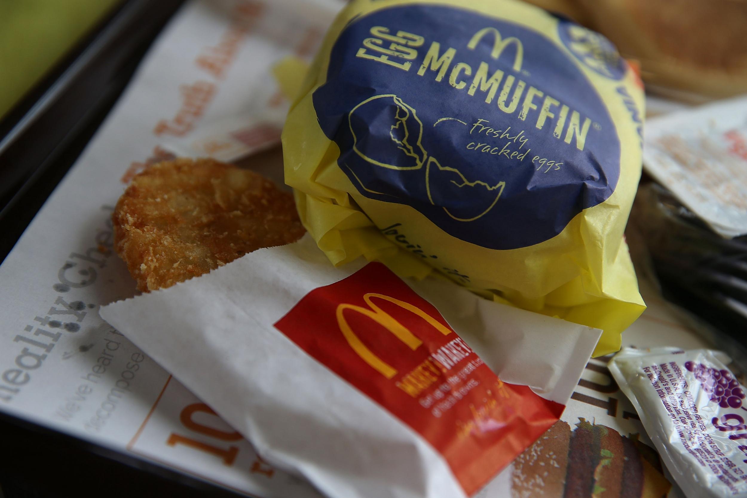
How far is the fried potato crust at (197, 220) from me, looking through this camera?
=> 24.3 cm
